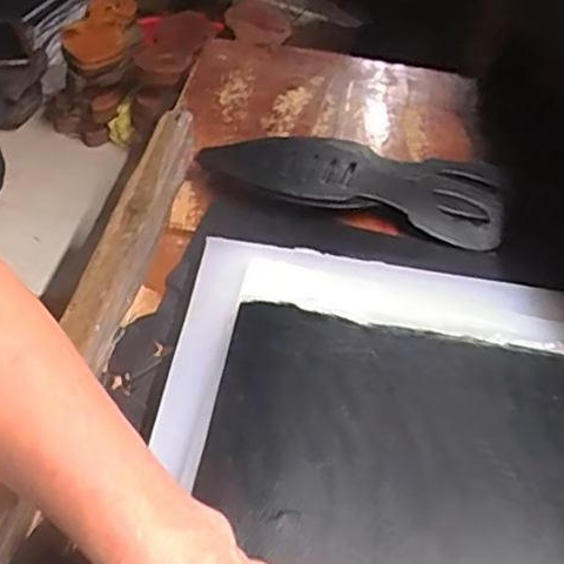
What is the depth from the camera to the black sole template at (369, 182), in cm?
66.9
